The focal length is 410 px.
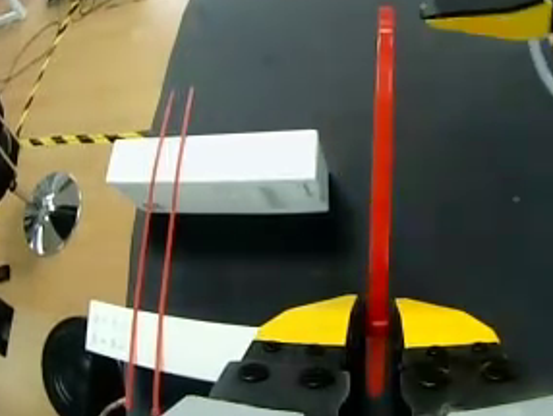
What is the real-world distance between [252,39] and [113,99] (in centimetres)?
136.4

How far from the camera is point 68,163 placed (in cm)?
173.6

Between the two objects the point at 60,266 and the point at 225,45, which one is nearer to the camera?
the point at 225,45

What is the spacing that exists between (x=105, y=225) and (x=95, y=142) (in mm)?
413

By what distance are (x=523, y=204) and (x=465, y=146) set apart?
0.118 meters

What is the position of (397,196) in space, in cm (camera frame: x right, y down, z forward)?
(15.9, -1.4, 52.6)

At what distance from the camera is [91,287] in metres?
1.490

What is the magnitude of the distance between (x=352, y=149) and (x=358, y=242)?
13.6 cm

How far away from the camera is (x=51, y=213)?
5.322 ft

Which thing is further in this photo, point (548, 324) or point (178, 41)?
point (178, 41)

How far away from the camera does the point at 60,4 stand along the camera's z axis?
2.303 m

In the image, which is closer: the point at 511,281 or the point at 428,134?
the point at 511,281

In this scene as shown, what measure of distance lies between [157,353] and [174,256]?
0.183 meters

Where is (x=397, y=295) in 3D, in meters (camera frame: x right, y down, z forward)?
(0.143, 0.111, 0.485)

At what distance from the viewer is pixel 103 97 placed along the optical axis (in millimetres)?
1838

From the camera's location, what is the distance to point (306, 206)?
1.722ft

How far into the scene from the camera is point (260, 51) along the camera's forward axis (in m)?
0.673

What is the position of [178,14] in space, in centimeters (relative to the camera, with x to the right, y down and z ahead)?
(-55.9, -96.7, 194.7)

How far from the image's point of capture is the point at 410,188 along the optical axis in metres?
0.524

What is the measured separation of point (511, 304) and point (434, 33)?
457 mm

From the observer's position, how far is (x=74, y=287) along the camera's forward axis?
1508mm

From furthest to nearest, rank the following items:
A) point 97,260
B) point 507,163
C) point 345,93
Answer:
1. point 97,260
2. point 345,93
3. point 507,163

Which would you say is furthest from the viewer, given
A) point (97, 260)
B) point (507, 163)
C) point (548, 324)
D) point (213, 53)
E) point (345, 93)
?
point (97, 260)
